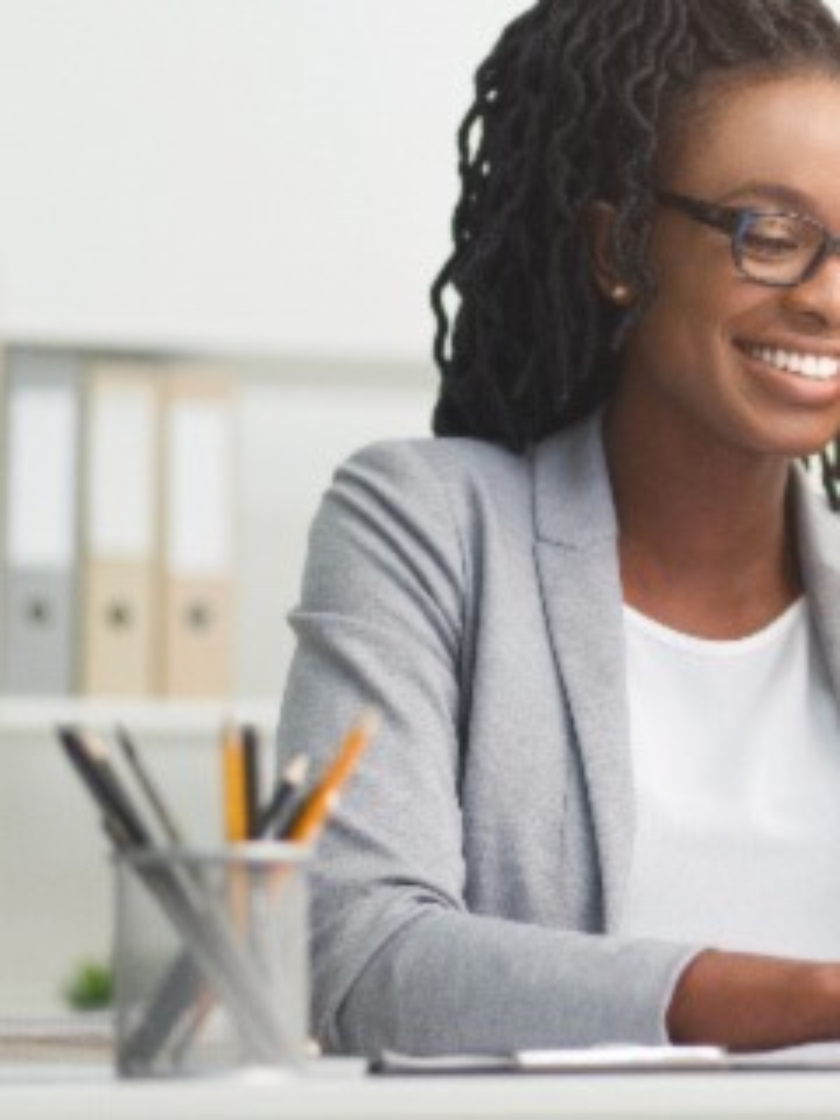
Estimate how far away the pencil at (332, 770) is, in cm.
173.7
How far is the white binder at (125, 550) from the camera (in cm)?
378.4
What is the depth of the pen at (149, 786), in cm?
173.8
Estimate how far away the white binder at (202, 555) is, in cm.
382.2
